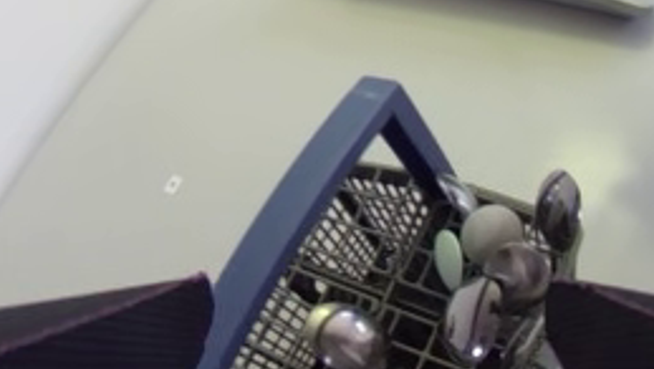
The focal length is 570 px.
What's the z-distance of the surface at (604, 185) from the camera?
Approximately 14.3 inches.
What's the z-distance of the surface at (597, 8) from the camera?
Approximately 17.1 inches.
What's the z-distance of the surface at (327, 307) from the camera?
Approximately 9.7 inches.
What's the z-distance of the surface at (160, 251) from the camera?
Approximately 19.4 inches.
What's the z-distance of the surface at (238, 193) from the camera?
Approximately 19.3 inches.
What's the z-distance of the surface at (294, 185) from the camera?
Approximately 7.2 inches.
